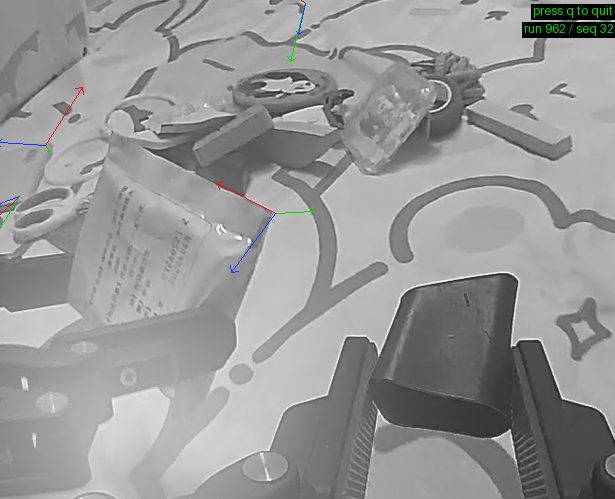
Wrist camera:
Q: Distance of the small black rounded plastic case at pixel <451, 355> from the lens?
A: 10.7 cm
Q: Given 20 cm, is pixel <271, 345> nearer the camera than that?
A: no
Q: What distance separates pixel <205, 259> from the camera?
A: 16.2 cm
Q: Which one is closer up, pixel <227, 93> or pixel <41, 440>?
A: pixel <41, 440>
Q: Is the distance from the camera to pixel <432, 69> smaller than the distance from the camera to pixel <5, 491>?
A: no
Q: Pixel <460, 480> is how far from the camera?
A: 20.7 cm
